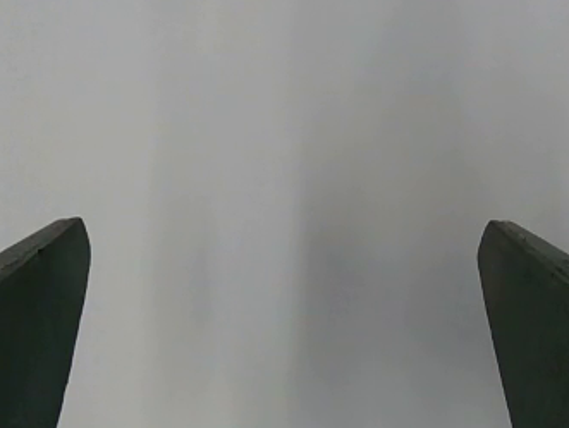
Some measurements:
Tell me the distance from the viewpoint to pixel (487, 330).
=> Approximately 8.8 in.
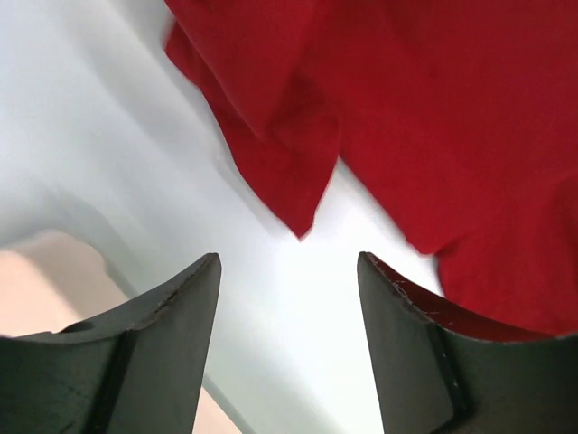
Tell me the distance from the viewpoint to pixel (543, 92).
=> Approximately 7.6 in.
